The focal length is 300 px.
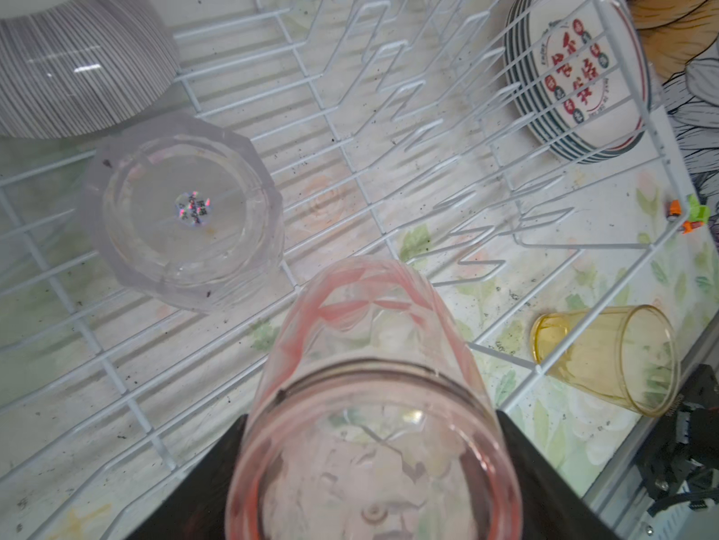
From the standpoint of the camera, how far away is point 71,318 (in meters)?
0.175

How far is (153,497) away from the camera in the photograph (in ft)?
0.661

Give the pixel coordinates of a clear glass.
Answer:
(185, 210)

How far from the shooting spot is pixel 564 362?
0.916ft

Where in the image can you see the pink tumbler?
(371, 411)

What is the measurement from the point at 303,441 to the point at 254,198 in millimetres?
92

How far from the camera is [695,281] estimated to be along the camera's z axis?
434mm

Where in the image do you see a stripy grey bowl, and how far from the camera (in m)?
[54, 65], 0.140 m

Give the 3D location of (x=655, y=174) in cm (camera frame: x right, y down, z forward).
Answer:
(43.3, -13.0, 42.0)

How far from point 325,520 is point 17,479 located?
22.9cm

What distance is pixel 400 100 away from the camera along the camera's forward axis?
0.284m

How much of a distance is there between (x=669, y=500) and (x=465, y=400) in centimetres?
48.2

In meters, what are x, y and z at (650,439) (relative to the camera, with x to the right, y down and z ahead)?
(0.361, 0.196, 0.367)

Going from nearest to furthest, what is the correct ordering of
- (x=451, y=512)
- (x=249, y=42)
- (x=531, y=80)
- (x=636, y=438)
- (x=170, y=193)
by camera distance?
(x=451, y=512) < (x=170, y=193) < (x=249, y=42) < (x=531, y=80) < (x=636, y=438)

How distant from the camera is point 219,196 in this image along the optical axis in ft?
0.398

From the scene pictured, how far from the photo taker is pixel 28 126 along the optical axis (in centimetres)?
15.1

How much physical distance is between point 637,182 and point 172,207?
54.9 cm

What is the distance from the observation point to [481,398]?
2.69 inches

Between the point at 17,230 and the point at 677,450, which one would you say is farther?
the point at 677,450

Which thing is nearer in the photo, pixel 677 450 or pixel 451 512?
pixel 451 512
